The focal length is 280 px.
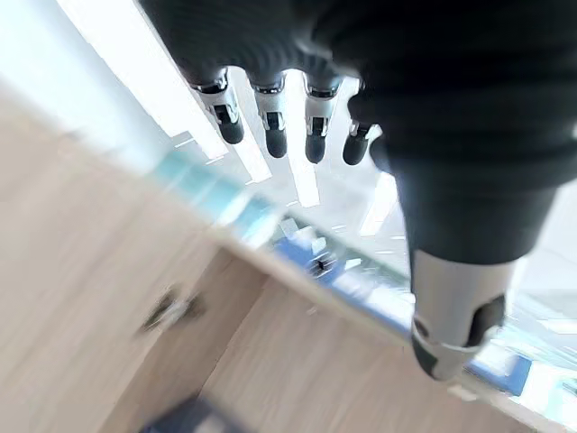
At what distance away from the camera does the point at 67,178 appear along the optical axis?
232 mm

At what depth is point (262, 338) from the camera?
0.665 meters

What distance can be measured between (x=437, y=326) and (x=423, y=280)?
1.8 centimetres

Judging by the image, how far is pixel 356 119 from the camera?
0.066 m

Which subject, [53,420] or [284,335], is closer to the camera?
[53,420]

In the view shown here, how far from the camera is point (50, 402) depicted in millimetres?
284

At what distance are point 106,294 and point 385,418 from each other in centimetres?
56.8

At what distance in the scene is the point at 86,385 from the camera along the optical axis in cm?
31.1

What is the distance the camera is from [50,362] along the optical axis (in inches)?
10.66

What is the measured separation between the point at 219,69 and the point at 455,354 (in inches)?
4.66

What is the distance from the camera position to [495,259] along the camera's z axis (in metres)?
0.060

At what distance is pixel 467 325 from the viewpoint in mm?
78

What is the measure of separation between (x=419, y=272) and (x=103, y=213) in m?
0.283

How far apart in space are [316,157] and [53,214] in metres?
0.220

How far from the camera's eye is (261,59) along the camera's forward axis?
0.073 meters

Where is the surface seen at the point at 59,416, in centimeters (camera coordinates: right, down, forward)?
(-24.6, 19.4, 29.7)

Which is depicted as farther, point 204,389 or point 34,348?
point 204,389

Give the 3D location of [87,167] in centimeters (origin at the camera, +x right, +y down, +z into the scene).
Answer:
(-17.5, -5.5, 24.1)

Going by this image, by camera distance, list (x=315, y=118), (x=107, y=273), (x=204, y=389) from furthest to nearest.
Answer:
(x=204, y=389), (x=107, y=273), (x=315, y=118)

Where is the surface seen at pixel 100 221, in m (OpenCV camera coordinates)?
(-0.179, -0.010, 0.264)

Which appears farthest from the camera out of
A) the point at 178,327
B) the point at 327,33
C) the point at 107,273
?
the point at 178,327

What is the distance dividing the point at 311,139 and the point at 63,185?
20.6 cm

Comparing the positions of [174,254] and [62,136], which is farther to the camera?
[174,254]
